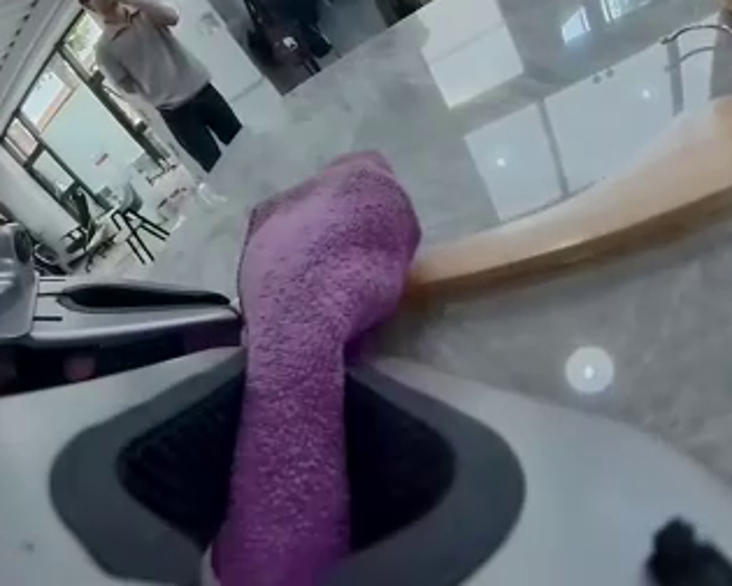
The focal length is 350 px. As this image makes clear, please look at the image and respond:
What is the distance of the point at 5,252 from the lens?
110mm

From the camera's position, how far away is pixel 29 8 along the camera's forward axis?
5.635ft

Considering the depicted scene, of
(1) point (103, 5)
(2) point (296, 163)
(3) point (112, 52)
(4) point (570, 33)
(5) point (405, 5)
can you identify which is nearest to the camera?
(4) point (570, 33)

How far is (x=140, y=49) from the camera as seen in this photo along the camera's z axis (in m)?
1.222

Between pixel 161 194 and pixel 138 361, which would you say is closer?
pixel 138 361

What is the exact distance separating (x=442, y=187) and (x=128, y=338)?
6.64 inches

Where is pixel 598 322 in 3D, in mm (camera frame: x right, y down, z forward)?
(74, 13, 111)

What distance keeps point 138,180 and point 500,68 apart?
5001 millimetres

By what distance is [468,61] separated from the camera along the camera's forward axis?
9.93 inches

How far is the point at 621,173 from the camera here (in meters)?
0.131

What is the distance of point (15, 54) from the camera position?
83.29 inches

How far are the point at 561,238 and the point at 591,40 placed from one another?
0.573 feet

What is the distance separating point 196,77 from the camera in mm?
1459

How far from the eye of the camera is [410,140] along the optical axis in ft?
0.752

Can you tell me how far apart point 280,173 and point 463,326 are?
241mm

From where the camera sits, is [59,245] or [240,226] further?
[59,245]

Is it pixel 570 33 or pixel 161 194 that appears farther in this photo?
pixel 161 194

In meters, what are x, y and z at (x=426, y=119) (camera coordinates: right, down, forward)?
(0.047, -0.120, 0.232)

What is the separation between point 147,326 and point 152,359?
1.4 cm

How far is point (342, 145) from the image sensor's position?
277mm

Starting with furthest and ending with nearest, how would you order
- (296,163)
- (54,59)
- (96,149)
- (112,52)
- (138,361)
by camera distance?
(96,149)
(54,59)
(112,52)
(296,163)
(138,361)

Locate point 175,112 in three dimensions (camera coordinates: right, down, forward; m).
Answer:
(-1.008, -0.916, 1.507)

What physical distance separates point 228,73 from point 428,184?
284.9 centimetres
